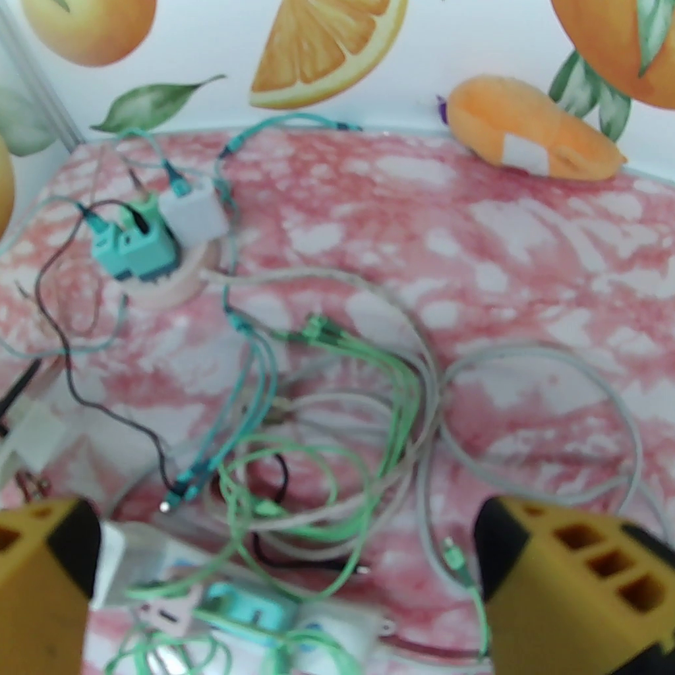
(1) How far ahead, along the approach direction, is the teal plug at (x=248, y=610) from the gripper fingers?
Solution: Counting only the direction the gripper points, the teal plug at (x=248, y=610) is ahead of the jaw tips by 32 mm.
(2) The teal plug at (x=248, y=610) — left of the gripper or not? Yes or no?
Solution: yes
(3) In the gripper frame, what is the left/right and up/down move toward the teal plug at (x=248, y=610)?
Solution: To line the gripper up with the teal plug at (x=248, y=610) in its own frame, it should move 21 mm to the left and 115 mm down.
